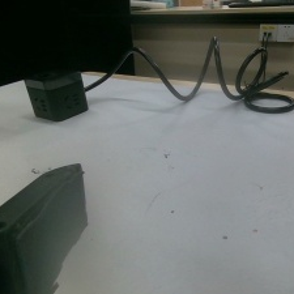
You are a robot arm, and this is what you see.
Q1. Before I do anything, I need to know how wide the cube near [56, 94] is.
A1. About 7.4 cm, judging by the image.

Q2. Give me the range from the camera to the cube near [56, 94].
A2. I'd estimate 37.1 cm.

